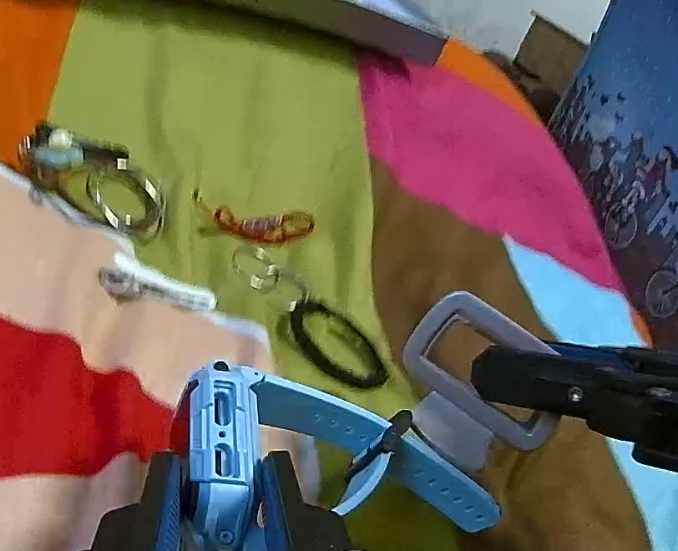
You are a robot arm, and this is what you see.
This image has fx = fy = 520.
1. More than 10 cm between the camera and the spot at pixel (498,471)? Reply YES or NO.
YES
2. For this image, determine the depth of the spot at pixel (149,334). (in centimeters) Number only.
20
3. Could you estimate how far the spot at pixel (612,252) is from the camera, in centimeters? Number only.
106
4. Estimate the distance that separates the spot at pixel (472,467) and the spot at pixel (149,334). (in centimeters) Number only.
14
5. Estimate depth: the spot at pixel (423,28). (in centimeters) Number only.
38
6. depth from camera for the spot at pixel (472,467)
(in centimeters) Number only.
18
